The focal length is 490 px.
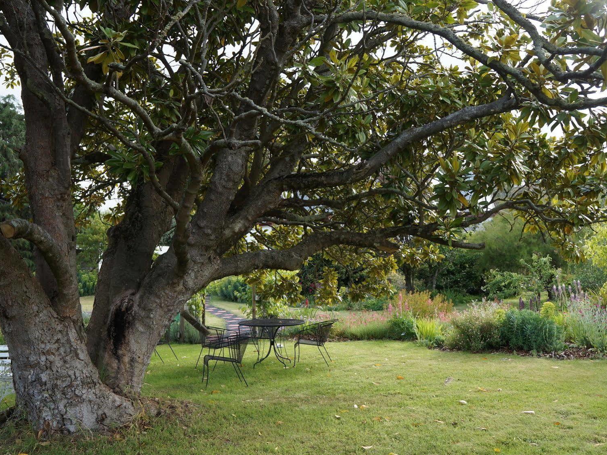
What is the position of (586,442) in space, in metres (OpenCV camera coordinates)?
(2.72, 2.07, 4.57)

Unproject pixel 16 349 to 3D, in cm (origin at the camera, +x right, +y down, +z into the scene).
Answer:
(-239, 102, 419)

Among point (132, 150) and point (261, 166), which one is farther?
point (261, 166)

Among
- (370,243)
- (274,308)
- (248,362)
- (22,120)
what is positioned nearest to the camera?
(370,243)

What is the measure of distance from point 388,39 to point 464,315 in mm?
6920

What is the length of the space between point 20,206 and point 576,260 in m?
7.10

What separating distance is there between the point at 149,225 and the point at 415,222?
297 cm

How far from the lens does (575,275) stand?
1842 cm

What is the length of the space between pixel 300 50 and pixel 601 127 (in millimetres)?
2993

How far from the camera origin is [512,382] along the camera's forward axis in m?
7.00

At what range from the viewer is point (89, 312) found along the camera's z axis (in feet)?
50.6

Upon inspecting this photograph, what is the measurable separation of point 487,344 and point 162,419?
23.5 ft

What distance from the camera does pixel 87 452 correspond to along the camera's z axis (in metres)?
4.03

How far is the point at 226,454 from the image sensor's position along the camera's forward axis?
14.5 ft

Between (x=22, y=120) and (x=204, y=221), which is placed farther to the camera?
(x=22, y=120)

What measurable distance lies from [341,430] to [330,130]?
10.2 ft

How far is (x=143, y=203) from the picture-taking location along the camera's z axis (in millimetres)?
5280

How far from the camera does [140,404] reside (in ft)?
16.0

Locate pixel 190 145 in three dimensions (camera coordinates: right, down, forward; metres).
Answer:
(-0.89, -0.65, 3.90)

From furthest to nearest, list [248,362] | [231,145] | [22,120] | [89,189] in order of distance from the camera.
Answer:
[22,120] → [248,362] → [89,189] → [231,145]

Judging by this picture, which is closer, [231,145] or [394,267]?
[231,145]

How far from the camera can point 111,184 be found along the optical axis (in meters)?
7.20

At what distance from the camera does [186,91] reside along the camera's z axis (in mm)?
4306
